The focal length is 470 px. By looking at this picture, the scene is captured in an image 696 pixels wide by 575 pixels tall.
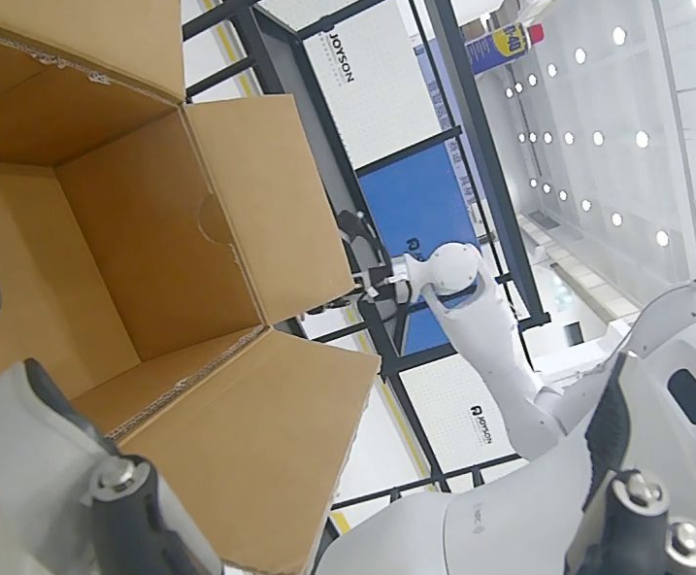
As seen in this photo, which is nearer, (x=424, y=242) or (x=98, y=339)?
(x=98, y=339)

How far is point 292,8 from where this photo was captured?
9.845 ft

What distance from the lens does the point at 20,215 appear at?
0.443 m

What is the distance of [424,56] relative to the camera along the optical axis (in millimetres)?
3065

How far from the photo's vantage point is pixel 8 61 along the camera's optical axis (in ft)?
1.015

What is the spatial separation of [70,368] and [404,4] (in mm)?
3346

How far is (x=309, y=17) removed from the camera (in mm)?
3002

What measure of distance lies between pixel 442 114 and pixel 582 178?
4.159 meters

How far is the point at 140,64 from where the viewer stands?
15.92 inches

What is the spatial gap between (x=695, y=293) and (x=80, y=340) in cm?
68.0

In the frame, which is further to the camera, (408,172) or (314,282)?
(408,172)

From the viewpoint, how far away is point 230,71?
1274mm

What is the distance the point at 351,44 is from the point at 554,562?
3204mm

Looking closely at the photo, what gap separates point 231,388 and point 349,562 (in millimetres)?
289

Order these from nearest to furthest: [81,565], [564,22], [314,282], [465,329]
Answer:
[81,565]
[314,282]
[465,329]
[564,22]

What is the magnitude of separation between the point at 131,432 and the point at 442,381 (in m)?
3.444

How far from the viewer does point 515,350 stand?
0.736 meters

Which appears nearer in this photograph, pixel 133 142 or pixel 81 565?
pixel 81 565

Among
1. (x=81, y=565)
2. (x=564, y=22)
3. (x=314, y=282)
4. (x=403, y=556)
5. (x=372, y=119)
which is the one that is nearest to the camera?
(x=81, y=565)

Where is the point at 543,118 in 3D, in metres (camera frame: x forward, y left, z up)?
(6.233, -2.619, 2.272)

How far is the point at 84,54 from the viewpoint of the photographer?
343 millimetres

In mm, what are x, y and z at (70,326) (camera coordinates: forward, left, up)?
(448, 258, -37)

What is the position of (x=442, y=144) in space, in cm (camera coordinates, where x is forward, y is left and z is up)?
(309.9, -61.7, 93.5)
